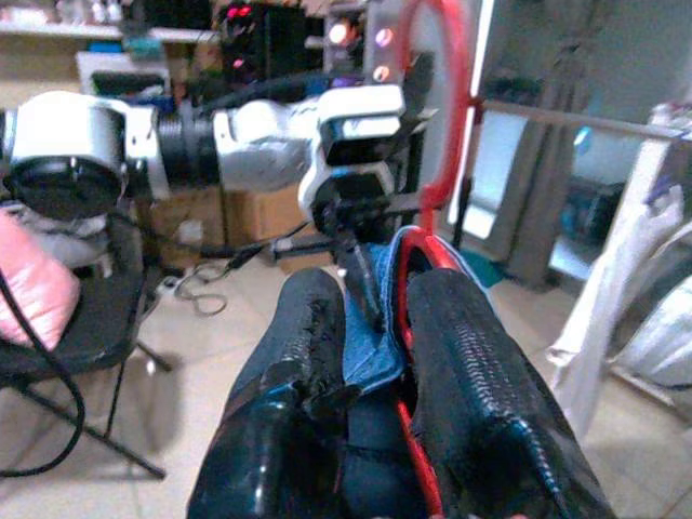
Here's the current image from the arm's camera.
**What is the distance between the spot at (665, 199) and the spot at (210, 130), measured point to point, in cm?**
It's about 70.3 cm.

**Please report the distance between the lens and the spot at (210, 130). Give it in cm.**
Somewhere near 30.3 cm.

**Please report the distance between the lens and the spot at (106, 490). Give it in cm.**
That's 96.6 cm.

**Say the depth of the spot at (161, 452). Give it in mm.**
Approximately 1043 mm.

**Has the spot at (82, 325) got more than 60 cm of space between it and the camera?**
Yes

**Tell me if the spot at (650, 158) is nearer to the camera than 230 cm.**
Yes

